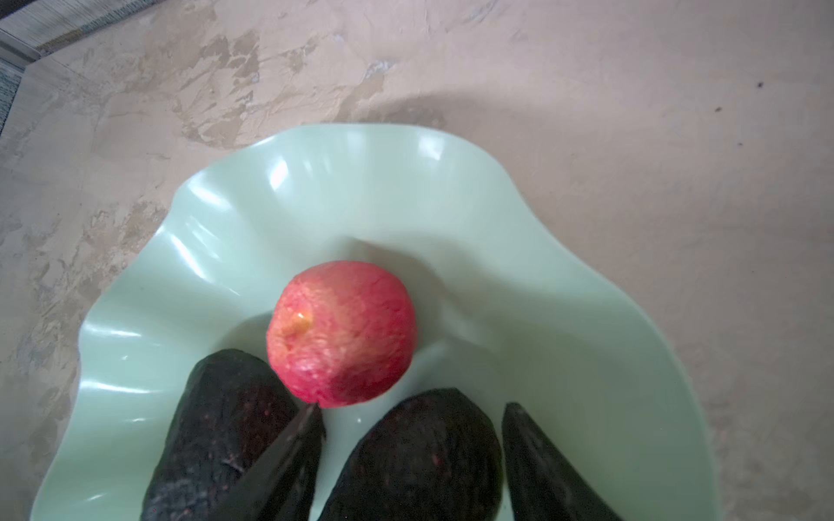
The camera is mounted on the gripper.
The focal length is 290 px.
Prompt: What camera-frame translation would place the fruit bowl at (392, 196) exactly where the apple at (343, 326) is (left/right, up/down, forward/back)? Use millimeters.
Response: Left 17 millimeters, down 47 millimeters and back 12 millimeters

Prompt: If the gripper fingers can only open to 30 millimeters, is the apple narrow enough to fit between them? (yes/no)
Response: No

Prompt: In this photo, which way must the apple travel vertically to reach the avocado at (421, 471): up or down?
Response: Down

